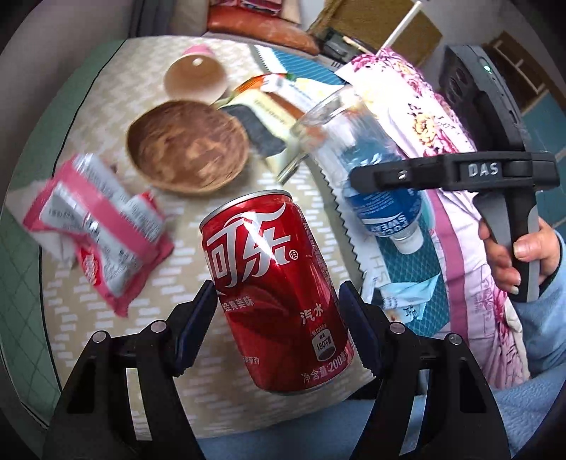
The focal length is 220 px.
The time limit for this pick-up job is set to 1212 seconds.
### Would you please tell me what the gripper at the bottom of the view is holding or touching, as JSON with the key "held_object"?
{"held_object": "red drink can"}

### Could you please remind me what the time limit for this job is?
1212 seconds

### From the camera's point of view, is the brown wooden bowl at (188, 147) more than 16 inches away?
no

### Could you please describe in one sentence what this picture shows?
A black gripper is positioned around a red drink can above a patterned surface scattered with wrappers, a brown bowl and a clear bottle, while a person's hand holds another black gripper on the right.

### What is the depth value of the point at (407, 297)? Answer in inches.
7.9

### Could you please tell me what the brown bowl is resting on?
A light patterned cloth or mat

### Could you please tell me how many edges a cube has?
A cube has twelve edges.

### What's the range from the camera to the spot at pixel (452, 275)? Answer in inches.
17.8

